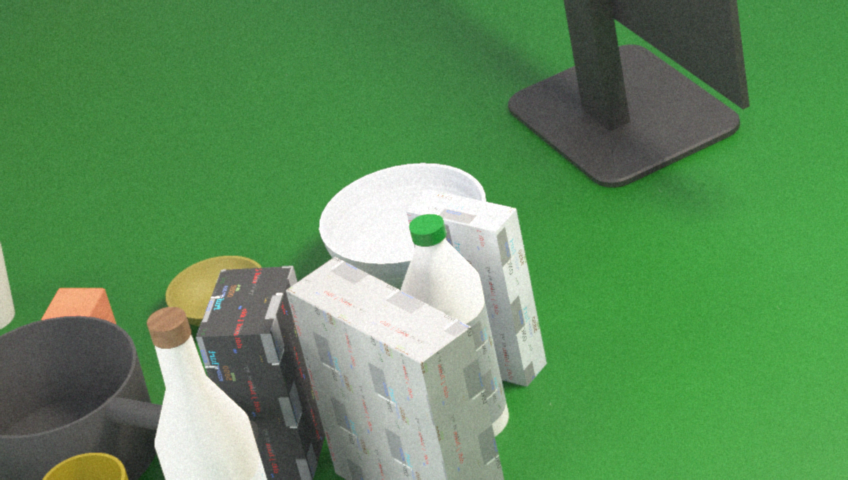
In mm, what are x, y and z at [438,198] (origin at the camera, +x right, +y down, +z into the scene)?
(13, -36, 2069)

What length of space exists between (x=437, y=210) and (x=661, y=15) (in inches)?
13.52

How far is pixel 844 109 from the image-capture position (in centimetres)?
237.8

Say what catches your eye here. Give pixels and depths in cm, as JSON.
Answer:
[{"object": "monitor", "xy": [648, 92], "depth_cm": 245.2}, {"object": "bottle", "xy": [197, 412], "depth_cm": 180.6}]

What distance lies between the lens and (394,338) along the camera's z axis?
1.868m

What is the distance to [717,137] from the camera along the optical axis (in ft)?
7.763

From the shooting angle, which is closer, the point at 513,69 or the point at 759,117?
the point at 759,117

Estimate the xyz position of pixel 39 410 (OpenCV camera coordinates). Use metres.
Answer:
(-0.361, 0.160, 2.211)

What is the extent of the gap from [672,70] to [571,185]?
0.207m

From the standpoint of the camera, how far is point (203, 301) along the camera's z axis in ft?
7.564

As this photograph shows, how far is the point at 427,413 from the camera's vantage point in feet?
6.142

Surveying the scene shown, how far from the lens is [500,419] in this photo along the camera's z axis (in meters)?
2.065

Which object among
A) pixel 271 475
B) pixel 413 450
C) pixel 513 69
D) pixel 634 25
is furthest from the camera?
pixel 513 69

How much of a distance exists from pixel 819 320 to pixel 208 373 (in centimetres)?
55.1

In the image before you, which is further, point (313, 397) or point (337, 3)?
point (337, 3)

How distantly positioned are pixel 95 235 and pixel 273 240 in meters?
0.201

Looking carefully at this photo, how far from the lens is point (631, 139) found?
2387mm

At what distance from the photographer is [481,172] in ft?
7.895
